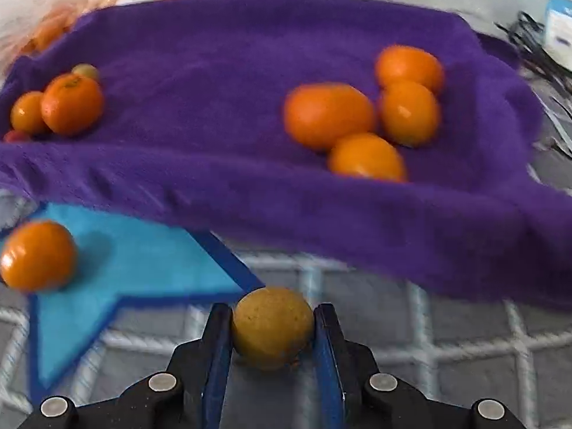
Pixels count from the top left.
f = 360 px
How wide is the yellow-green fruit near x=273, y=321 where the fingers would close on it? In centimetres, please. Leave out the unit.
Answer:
2.4
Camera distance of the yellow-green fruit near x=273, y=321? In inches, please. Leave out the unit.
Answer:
4.1
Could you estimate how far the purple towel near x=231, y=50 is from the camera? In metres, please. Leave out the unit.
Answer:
0.253
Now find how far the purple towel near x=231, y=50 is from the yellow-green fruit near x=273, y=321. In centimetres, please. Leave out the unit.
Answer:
22.2
